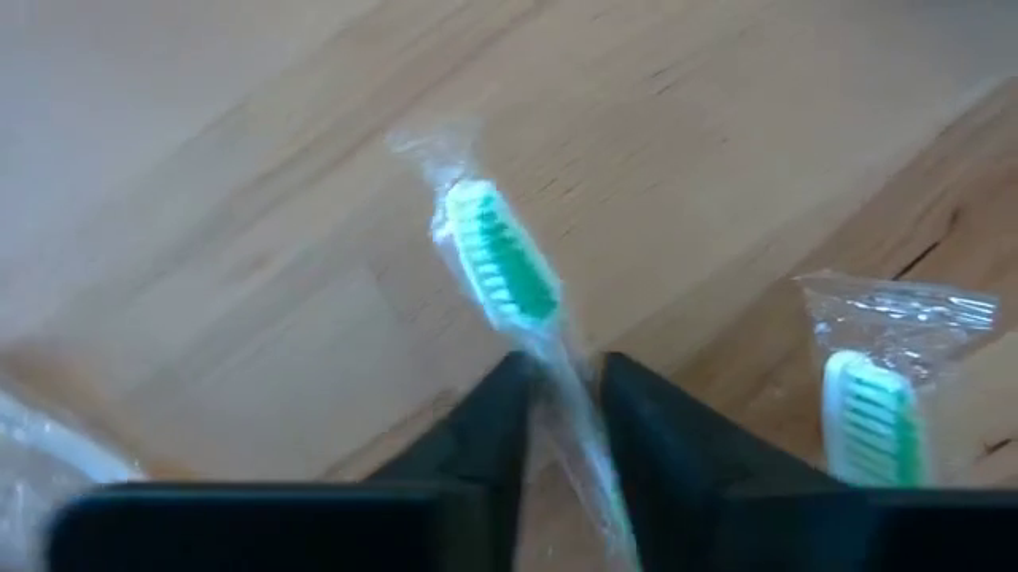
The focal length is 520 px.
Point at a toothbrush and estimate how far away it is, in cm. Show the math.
Location: (875, 429)
Endpoints: (824, 419), (921, 419)
Size in pixels = 921 - 824 = 97 px
Actual size ≈ 1.5 cm
Distance from the camera = focal length * actual size / size in pixels = 520 * 1.5 / 97 = 8.0 cm
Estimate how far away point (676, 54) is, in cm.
8.3
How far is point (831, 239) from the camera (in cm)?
8.3
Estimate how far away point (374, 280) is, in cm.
9.2
